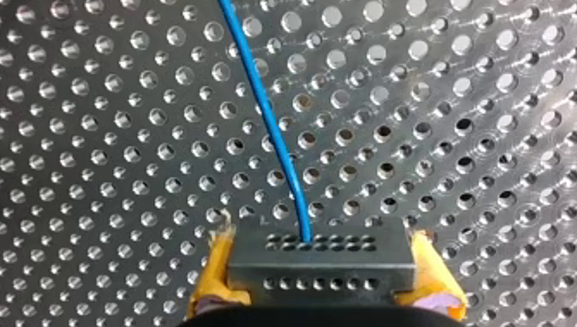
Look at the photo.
Query: Depth reading at the black connector at pixel x=321, y=264, in inches? No need to be exact.
Result: 4 in
Query: Is the gap between the camera and the point at x=274, y=76 smaller than 5 in?
Result: No
Query: Tell me how far it is between the black connector at pixel x=321, y=264 and the point at x=171, y=90. (in inches) No need to be exact.
Result: 8 in
Query: Distance of the point at x=71, y=114 from the lens, in inches? No need to be exact.
Result: 12 in
Query: What depth would a depth sensor at the camera report for the point at x=352, y=141, in inches? No need to be exact.
Result: 11 in
Query: From this vantage point, how far off is the point at x=171, y=90, in inches? No need to be exact.
Result: 11 in
Query: What's the z-distance of the point at x=152, y=300 from the camera, in inches? No need to be exact.
Result: 13 in
Query: how far away is the point at x=352, y=141 from the point at x=505, y=269
(in inches) No need to be exact.
Result: 4 in
